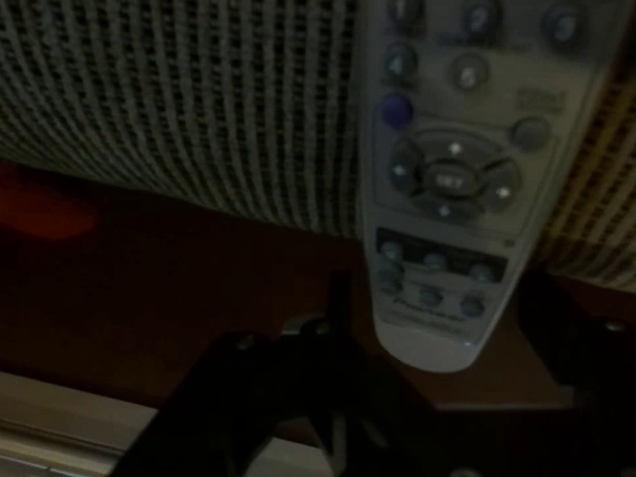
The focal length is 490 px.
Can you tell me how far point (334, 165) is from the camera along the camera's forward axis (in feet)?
0.43

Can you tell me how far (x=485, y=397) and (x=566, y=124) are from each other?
0.32 meters

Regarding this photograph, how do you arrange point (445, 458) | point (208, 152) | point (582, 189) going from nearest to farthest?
point (445, 458) < point (582, 189) < point (208, 152)

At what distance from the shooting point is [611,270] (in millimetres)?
138

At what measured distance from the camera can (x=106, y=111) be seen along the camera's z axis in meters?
0.13

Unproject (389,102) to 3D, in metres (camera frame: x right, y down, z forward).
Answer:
(0.015, -0.028, 0.100)

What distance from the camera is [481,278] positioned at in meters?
0.13

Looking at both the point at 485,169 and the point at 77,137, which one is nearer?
the point at 485,169

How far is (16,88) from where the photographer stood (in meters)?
0.13

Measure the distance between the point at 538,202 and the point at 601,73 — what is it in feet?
0.10

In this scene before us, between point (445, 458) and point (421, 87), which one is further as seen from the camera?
point (421, 87)

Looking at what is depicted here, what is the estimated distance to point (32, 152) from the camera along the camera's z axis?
164mm

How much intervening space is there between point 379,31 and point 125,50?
6.3 centimetres

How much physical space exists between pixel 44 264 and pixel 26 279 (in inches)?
0.96

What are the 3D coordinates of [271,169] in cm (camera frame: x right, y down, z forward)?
(-1.3, -1.9, 13.9)

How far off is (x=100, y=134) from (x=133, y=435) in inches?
12.54

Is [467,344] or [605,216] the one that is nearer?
[605,216]

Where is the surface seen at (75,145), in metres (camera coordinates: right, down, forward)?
(-0.073, -0.028, 0.152)

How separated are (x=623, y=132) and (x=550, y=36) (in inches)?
1.37

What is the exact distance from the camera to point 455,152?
104 millimetres

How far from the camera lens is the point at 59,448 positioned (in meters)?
0.38

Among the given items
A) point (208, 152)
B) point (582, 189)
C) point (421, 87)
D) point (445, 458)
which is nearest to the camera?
point (445, 458)

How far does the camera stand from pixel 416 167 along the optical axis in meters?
0.11
